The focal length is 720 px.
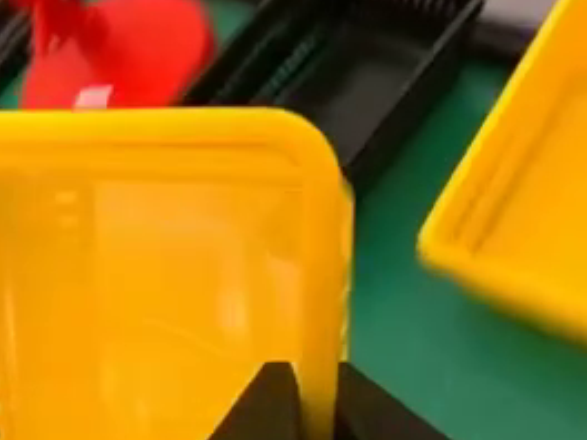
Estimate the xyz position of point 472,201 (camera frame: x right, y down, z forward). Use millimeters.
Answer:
(77, -8, 322)

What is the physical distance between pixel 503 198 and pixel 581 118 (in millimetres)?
57

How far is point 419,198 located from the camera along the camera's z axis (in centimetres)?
37.9

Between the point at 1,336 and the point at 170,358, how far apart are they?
40 millimetres

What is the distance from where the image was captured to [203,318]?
0.15 metres

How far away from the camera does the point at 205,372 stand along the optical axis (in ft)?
0.50

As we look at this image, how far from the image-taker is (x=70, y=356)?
0.16m

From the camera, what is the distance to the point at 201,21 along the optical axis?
46.2 centimetres

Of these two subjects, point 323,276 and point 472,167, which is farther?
point 472,167

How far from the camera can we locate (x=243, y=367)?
14.9cm

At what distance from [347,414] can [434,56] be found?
0.30 meters

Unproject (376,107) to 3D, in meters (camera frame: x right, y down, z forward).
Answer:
(0.045, -0.062, 0.410)

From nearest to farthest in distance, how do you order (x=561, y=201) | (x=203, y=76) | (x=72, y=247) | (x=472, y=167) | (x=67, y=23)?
(x=72, y=247) < (x=472, y=167) < (x=561, y=201) < (x=203, y=76) < (x=67, y=23)

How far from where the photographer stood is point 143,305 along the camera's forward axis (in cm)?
15.2

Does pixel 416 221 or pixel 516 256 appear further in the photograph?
pixel 416 221

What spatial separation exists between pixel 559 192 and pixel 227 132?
0.29m

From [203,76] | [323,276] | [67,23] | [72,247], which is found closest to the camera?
[323,276]

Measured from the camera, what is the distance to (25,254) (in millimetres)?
155

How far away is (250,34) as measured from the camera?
405 mm

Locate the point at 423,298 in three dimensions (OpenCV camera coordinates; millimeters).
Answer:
(62, 38, 351)

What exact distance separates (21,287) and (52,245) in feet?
0.04

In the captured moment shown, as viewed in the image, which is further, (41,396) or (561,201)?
(561,201)

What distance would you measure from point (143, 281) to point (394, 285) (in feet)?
0.73
